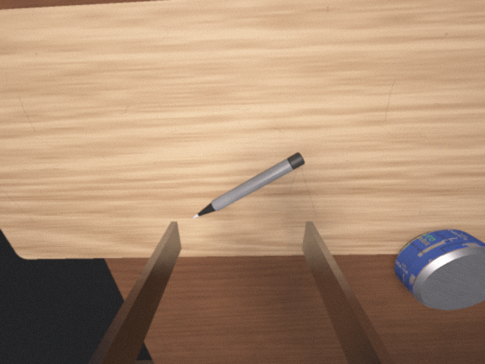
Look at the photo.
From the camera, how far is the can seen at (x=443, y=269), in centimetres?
17.5 centimetres.
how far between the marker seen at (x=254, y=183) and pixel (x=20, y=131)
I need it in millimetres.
217 millimetres.
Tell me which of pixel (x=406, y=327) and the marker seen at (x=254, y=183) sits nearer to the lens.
The marker seen at (x=254, y=183).
